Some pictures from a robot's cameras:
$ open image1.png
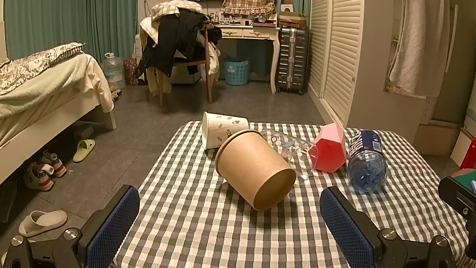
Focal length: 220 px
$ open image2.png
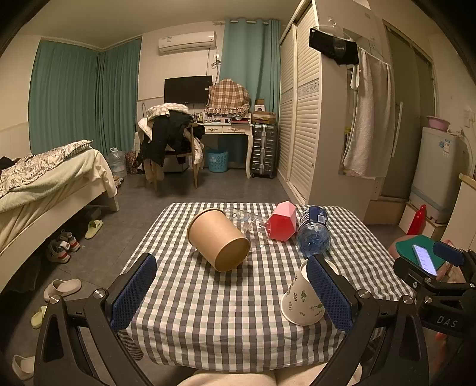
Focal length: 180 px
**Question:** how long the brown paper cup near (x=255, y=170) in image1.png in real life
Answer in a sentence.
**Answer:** Lengthwise, the brown paper cup near (x=255, y=170) in image1.png comes in at around 11.6 centimeters.

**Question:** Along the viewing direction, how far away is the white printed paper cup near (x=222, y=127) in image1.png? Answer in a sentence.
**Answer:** The depth at the white printed paper cup near (x=222, y=127) in image1.png is 40.3 centimeters.

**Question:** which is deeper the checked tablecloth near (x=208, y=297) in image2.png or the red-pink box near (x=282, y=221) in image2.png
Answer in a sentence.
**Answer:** Between the checked tablecloth near (x=208, y=297) in image2.png and the red-pink box near (x=282, y=221) in image2.png, the greater distance from the camera belongs to the red-pink box.

